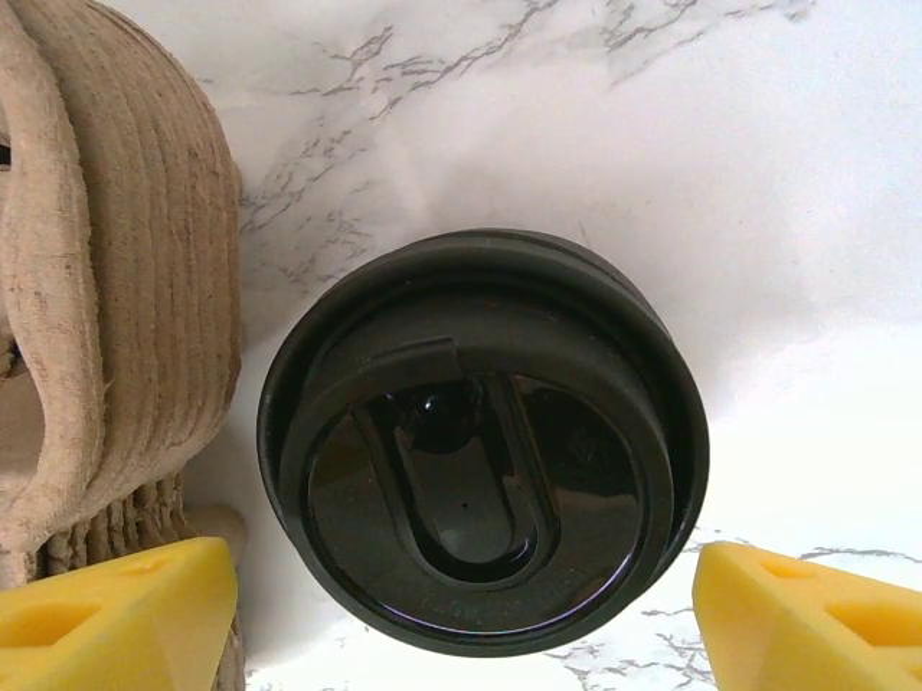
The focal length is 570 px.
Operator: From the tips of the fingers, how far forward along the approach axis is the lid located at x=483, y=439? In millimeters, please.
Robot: 16 mm.
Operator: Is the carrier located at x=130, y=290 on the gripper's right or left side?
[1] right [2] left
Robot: [2] left
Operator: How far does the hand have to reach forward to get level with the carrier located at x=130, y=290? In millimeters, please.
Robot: 22 mm.
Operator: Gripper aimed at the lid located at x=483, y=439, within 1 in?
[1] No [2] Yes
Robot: [2] Yes
